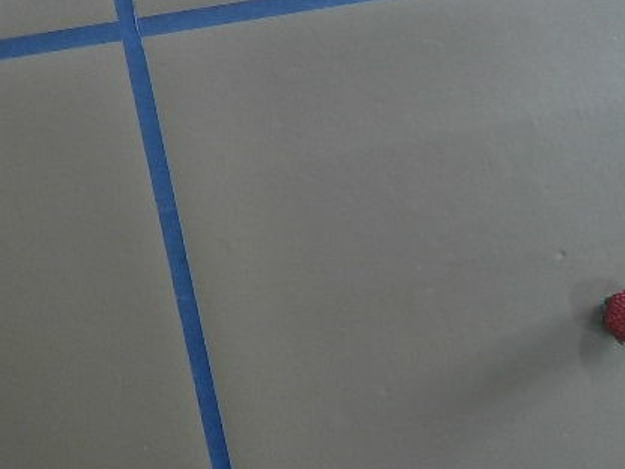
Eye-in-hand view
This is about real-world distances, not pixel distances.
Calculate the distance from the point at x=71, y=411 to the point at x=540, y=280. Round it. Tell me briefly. roughly 0.25 metres
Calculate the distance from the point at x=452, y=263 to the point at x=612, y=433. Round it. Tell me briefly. roughly 0.13 metres
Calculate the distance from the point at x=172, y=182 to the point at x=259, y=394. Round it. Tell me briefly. roughly 0.12 metres
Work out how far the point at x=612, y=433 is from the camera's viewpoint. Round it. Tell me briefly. Roughly 0.38 metres from the viewpoint.
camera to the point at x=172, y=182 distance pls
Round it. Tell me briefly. 0.36 metres from the camera.
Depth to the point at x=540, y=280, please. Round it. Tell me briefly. I'd estimate 0.38 metres.
